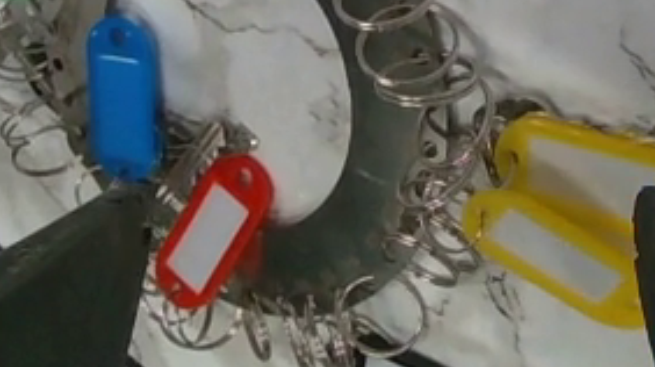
Query: Distance of the red-tagged key at (207, 245) relative to the yellow-tagged key at (588, 175)?
A: 67 millimetres
B: 117 millimetres
Result: B
Query: Can u tell how long the blue tag at (119, 47) is
A: 49 millimetres
B: 91 millimetres
C: 26 millimetres
Result: A
